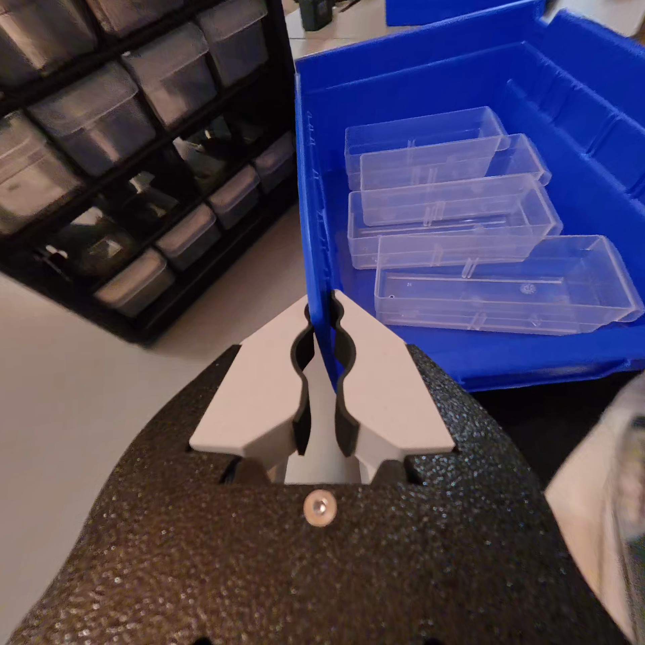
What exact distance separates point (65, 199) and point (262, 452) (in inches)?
7.93

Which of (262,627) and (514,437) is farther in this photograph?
(514,437)

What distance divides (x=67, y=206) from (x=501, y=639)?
246 millimetres

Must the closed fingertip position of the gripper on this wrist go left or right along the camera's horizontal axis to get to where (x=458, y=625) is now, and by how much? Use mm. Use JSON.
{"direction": "right", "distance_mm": 19}

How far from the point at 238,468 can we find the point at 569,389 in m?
0.224

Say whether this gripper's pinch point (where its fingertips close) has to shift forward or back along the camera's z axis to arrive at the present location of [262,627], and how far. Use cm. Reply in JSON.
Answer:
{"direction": "back", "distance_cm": 11.5}

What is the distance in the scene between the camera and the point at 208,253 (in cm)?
26.0

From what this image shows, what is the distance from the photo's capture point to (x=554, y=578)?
45 millimetres

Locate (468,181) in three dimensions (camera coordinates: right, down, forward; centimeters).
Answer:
(11.3, -10.9, 21.0)

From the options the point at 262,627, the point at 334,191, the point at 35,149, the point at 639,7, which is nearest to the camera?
the point at 262,627

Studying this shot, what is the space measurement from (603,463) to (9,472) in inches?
16.17

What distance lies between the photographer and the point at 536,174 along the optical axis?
199mm

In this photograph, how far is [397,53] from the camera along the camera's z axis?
23.9 centimetres

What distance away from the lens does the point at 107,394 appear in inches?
8.83

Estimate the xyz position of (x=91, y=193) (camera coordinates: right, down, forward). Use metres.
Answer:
(-0.145, -0.081, 0.171)

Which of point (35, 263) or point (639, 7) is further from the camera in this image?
point (639, 7)

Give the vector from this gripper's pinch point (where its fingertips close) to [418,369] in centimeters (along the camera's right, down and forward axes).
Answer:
(3.1, 2.9, -6.6)

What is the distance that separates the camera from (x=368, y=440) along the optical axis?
6.8 cm

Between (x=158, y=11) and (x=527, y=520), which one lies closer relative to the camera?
(x=527, y=520)

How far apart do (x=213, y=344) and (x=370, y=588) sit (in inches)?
8.54

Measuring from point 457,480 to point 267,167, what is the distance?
28.5 centimetres

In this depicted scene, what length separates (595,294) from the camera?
173 millimetres

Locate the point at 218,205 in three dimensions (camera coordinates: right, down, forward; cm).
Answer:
(-9.2, -10.4, 24.0)

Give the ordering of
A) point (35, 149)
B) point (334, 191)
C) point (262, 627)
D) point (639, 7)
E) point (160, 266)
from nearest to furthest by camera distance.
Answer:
point (262, 627) → point (35, 149) → point (160, 266) → point (334, 191) → point (639, 7)

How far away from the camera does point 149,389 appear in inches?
8.67

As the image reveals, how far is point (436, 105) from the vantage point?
26.9 centimetres

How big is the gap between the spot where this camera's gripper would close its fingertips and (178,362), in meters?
0.151
